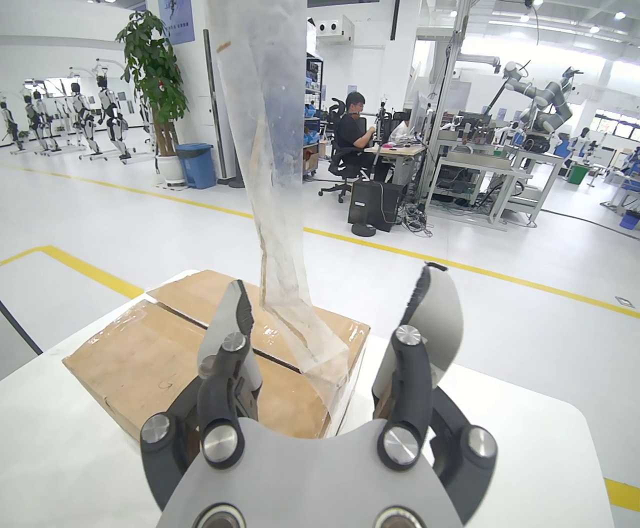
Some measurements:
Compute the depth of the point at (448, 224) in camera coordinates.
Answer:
265 centimeters
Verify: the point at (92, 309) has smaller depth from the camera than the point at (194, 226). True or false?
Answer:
true
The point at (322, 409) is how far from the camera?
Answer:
24 centimeters
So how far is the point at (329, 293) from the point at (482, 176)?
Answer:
290 centimeters
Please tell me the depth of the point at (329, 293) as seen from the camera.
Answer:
162 centimeters
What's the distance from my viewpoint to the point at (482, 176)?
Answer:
307 centimeters
